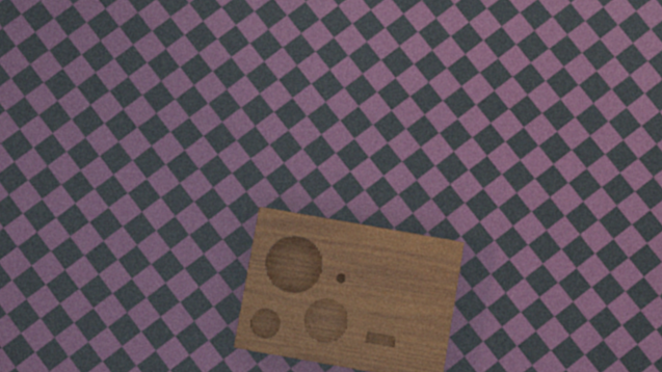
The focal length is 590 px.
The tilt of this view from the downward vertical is 9 degrees.
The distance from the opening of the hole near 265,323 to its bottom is 0.2 inches.
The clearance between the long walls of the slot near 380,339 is 0.3 inches.
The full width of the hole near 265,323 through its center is 0.7 inches.
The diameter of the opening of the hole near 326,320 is 1.1 inches.
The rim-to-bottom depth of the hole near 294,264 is 0.4 inches.
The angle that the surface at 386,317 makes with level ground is 0 degrees.
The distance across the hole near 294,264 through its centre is 1.4 inches.
